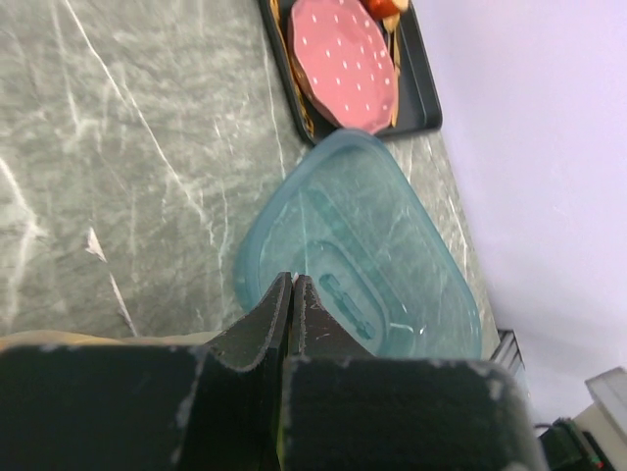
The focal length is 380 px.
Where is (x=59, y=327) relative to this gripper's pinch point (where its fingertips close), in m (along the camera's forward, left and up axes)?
(0.115, 0.170, -0.044)

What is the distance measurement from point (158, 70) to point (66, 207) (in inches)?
5.80

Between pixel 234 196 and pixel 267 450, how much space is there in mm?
322

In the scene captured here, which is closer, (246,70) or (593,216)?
(246,70)

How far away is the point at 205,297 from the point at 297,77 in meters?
0.271

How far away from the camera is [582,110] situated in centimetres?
58.2

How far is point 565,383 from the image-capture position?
75.1 centimetres

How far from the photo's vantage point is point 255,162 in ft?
1.303

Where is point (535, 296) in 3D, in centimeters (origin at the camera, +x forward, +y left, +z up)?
(72.8, -42.7, -11.2)

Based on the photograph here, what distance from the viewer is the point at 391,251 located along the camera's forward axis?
0.537 meters

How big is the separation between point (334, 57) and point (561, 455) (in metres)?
0.466

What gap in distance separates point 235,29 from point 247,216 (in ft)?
0.657

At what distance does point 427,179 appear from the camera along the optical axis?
634 mm

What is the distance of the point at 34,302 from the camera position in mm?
256

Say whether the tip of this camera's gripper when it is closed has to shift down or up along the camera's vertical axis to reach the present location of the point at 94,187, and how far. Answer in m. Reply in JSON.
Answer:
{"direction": "up", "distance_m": 0.056}

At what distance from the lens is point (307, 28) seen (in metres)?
0.463

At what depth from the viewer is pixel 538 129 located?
2.060 ft

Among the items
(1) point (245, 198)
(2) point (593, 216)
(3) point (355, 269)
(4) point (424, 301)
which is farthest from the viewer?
(2) point (593, 216)

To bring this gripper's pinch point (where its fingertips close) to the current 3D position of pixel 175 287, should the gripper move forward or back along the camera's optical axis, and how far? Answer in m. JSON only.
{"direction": "forward", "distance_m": 0.174}

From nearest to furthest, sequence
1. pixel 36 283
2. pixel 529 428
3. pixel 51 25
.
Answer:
pixel 529 428 < pixel 36 283 < pixel 51 25

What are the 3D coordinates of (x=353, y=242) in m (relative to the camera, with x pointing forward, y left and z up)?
(0.485, -0.052, -0.006)

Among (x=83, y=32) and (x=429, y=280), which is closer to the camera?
(x=83, y=32)

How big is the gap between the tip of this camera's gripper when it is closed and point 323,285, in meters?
0.294

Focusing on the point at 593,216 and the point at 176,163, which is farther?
the point at 593,216

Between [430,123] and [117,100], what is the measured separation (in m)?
0.500

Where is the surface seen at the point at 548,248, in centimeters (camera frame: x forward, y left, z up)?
(68.3, -42.4, -1.9)

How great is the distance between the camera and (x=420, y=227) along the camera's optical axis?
59.8 cm
